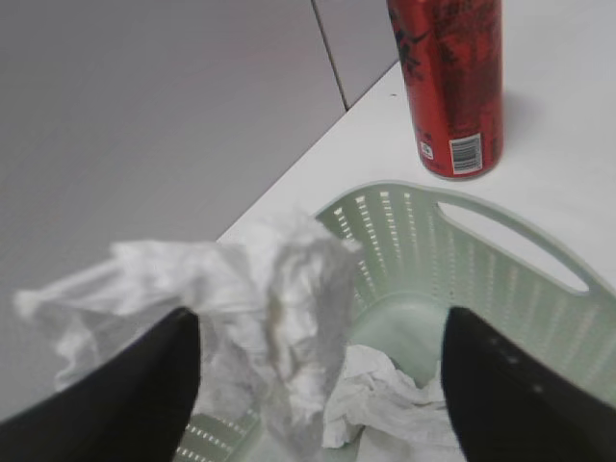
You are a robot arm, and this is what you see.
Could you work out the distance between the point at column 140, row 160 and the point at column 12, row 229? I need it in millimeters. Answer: In the real scene, the point at column 140, row 160 and the point at column 12, row 229 are separated by 86 mm, point to point.
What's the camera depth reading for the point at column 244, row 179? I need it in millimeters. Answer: The camera sees the point at column 244, row 179 at a depth of 397 mm.
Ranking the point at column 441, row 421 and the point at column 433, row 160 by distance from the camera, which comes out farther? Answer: Out of the point at column 441, row 421 and the point at column 433, row 160, the one further from the camera is the point at column 433, row 160.
